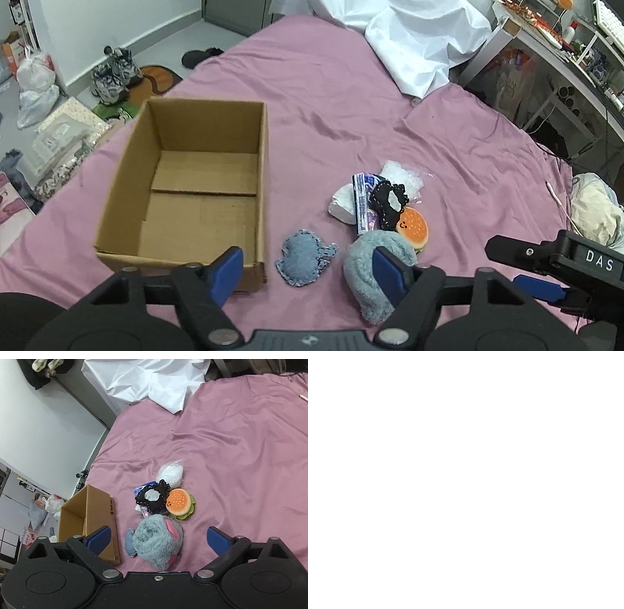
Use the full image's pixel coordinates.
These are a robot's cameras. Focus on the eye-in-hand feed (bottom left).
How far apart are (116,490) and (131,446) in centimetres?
15.7

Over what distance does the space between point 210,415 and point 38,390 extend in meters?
1.543

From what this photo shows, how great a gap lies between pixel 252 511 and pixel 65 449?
155.9 centimetres

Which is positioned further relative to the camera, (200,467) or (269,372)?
(269,372)

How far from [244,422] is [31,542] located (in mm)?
2587

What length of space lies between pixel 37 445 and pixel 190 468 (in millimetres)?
1383

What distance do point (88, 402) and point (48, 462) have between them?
721 millimetres

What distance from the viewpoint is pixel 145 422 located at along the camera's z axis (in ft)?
1.794

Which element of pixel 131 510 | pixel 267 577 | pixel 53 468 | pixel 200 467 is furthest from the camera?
pixel 53 468

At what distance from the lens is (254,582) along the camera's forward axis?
43 millimetres

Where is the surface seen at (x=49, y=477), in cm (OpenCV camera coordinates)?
(-94.0, -6.8, 124.0)

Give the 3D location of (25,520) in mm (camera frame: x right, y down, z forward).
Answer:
(-2002, 539, 1854)

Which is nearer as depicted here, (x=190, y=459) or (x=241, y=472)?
(x=241, y=472)

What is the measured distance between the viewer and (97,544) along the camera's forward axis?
0.350 feet

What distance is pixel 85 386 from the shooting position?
1.198 metres

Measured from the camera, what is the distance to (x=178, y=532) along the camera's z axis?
0.270m

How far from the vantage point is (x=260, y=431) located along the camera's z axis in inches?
10.96

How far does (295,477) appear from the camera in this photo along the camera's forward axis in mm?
203

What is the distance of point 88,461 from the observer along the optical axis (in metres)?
1.560

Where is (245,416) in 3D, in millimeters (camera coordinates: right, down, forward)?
(216, -163, 316)

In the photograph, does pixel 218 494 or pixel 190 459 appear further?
pixel 190 459

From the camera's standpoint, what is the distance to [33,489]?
4.372 ft

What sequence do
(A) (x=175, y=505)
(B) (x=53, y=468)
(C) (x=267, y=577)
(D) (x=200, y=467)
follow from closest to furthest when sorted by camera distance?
(C) (x=267, y=577), (A) (x=175, y=505), (D) (x=200, y=467), (B) (x=53, y=468)
